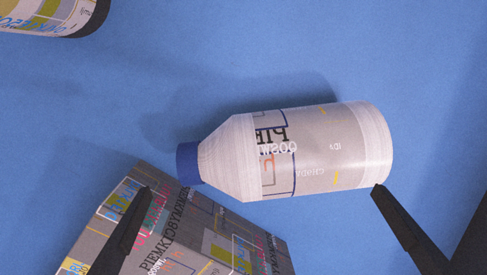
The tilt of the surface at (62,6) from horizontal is 90°.
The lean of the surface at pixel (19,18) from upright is 0°.
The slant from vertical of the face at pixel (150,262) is 90°.
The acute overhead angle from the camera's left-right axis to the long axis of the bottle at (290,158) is 6°.
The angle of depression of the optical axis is 69°.
